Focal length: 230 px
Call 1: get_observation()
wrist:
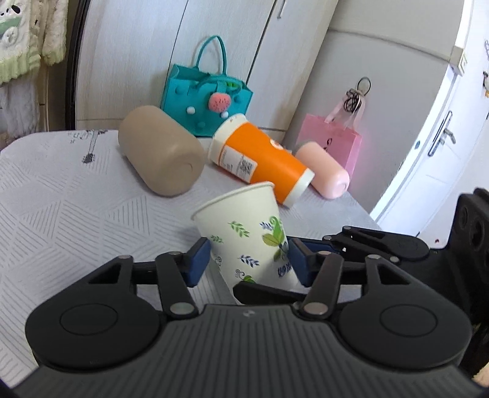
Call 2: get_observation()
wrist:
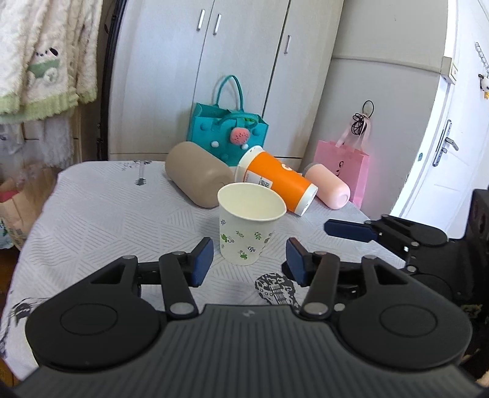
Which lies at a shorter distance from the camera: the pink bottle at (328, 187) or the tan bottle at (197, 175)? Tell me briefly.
I'd say the tan bottle.
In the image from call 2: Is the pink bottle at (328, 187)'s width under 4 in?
yes
